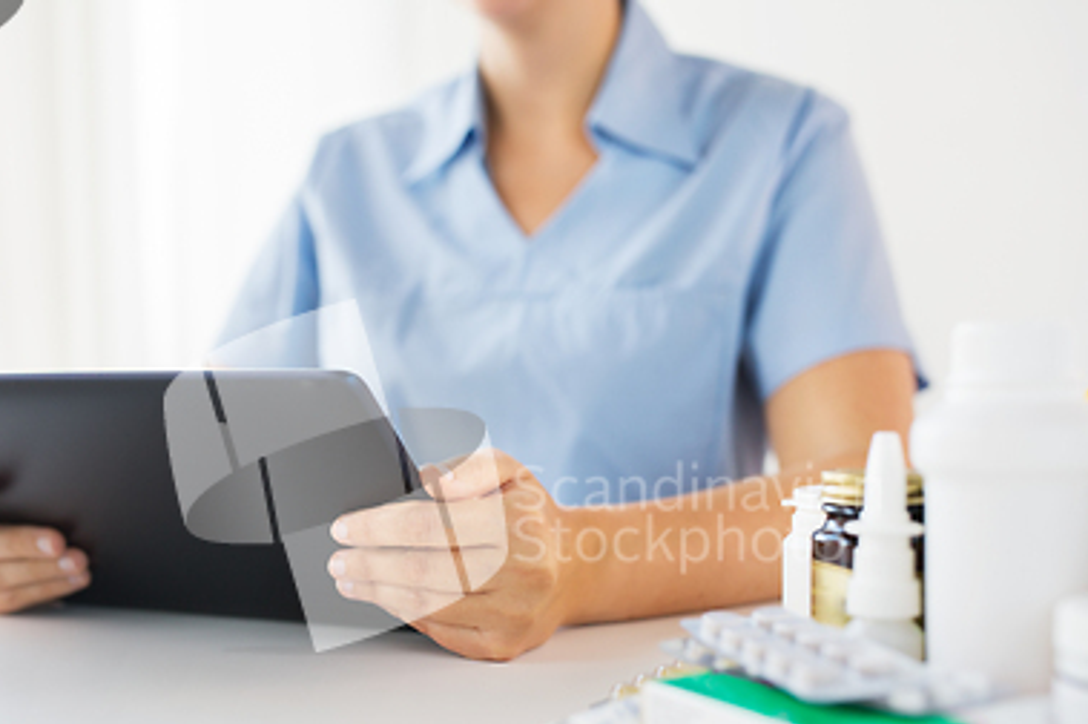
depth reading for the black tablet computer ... 72.5 cm
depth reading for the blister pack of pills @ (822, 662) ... 49.7 cm
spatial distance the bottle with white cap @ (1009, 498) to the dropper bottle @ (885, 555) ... 6.3 cm
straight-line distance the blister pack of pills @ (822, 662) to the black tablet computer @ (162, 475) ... 35.9 cm
